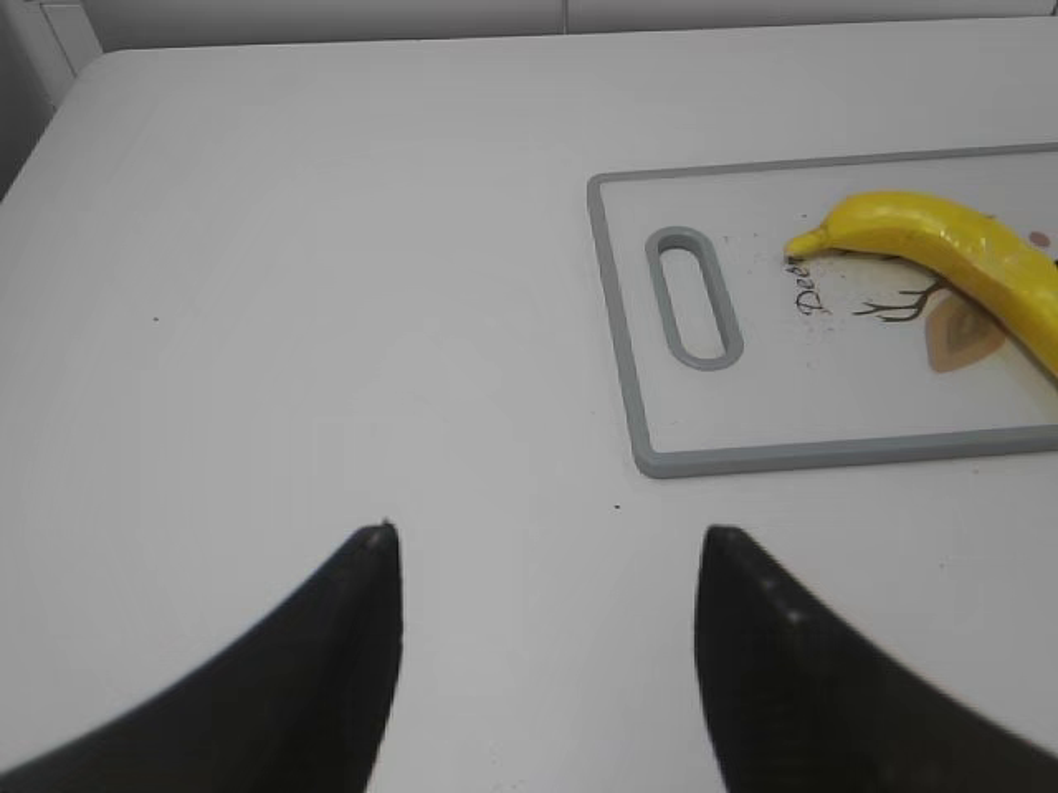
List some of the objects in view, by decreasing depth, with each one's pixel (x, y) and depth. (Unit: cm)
yellow banana: [981, 256]; 43.2 cm
white cutting board: [815, 380]; 41.7 cm

